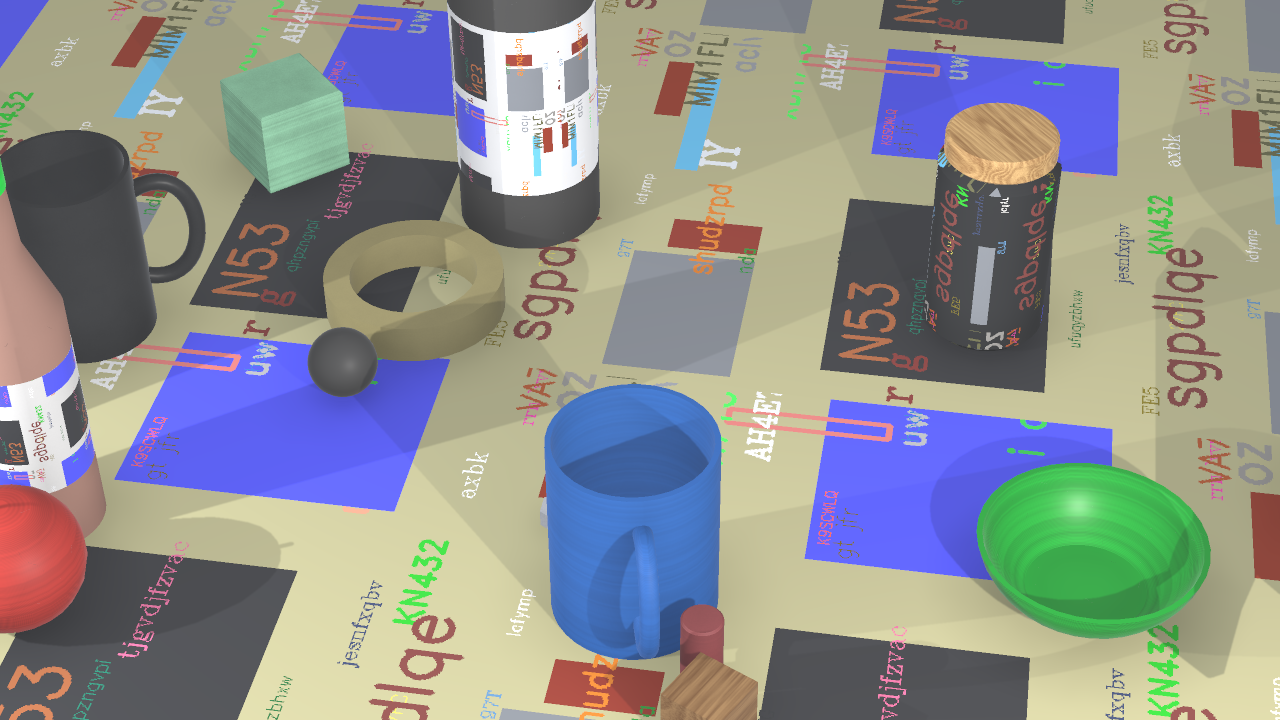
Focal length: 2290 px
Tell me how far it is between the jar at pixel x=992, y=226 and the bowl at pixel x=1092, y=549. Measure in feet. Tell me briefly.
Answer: Approximately 0.6 feet.
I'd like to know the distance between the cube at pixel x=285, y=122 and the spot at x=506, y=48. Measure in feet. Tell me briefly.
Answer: Approximately 0.6 feet.
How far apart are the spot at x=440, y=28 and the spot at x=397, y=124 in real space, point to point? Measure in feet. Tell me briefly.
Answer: About 0.4 feet, straight-line.
